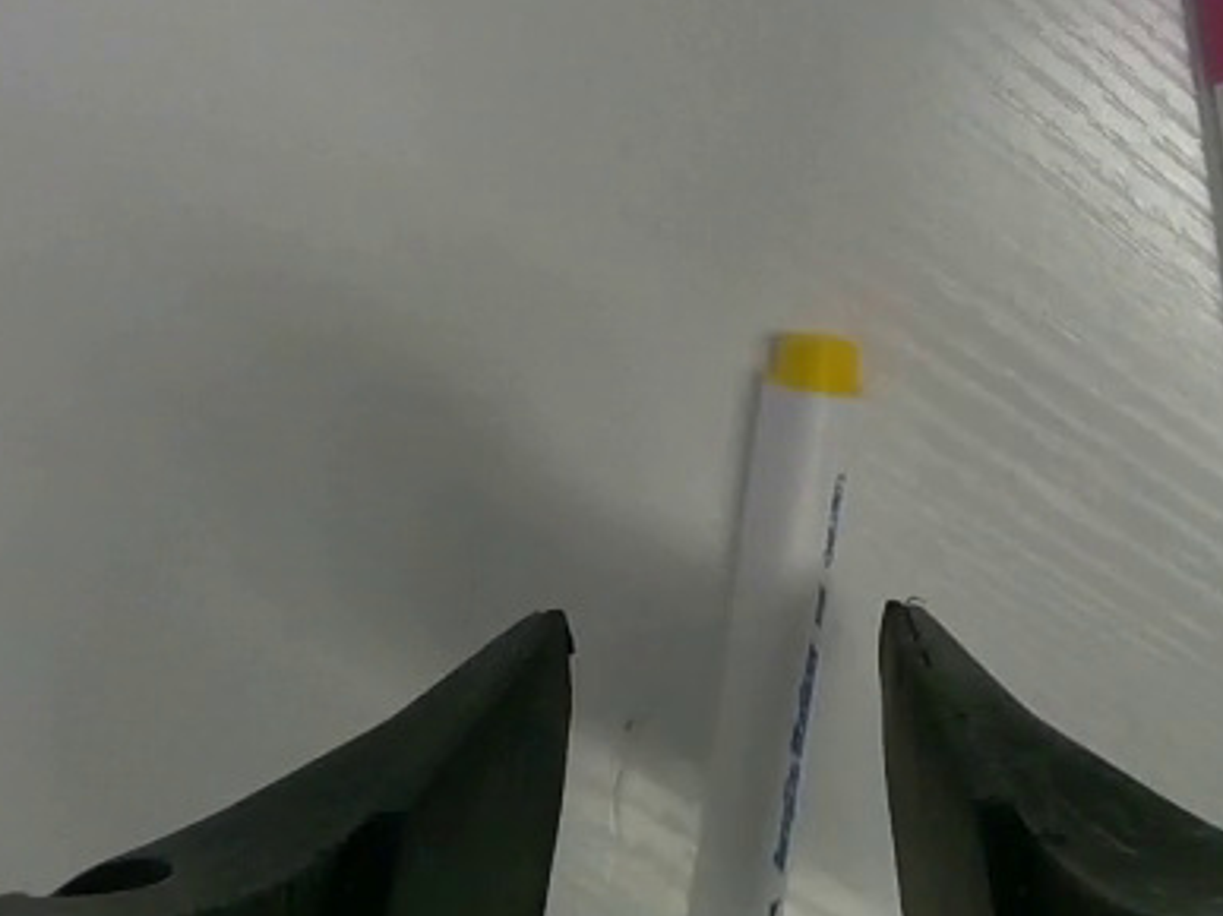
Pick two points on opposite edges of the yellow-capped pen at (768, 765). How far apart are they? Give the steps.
Real size ≈ 1.2 cm
Endpoints: (714, 758), (801, 770)
Apparent size = √((801 − 714)² + (770 − 758)²) = 88 px
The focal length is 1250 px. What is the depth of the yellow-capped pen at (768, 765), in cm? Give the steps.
Depth = focal length × real size ÷ apparent size = 1250 × 1.2 ÷ 88 = 17.0 cm
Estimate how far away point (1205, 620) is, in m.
0.17
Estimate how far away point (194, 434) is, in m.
0.16
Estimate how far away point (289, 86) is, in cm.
15.4
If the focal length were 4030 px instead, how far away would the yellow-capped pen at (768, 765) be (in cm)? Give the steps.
Depth = focal length × real size ÷ apparent size = 4030 × 1.2 ÷ 88 = 55.0 cm
